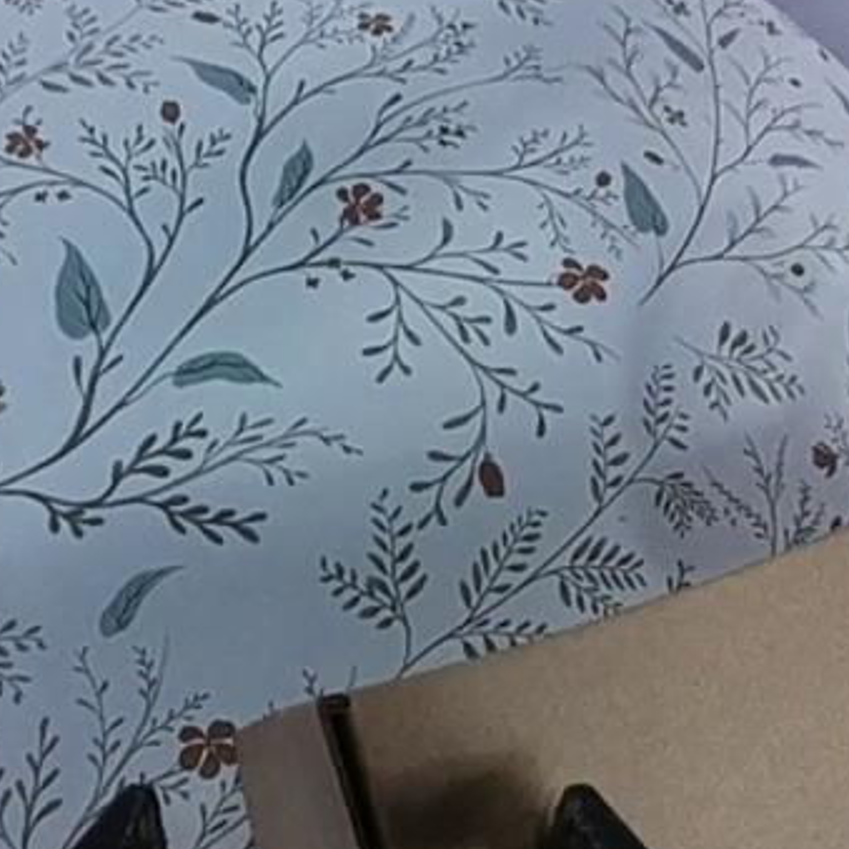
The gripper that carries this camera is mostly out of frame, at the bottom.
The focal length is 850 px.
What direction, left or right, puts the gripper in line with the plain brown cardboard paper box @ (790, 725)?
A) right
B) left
A) right
